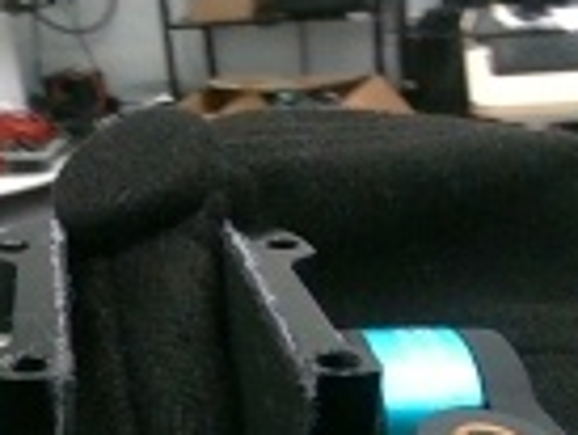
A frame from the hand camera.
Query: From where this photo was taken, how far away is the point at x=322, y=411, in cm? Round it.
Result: 8 centimeters
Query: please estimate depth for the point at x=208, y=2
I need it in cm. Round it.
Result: 323 centimeters
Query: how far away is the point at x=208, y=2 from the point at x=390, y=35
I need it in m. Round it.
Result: 0.63 meters
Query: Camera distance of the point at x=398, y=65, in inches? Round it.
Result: 119 inches
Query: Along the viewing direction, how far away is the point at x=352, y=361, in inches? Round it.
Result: 3 inches
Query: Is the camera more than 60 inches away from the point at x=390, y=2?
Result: yes
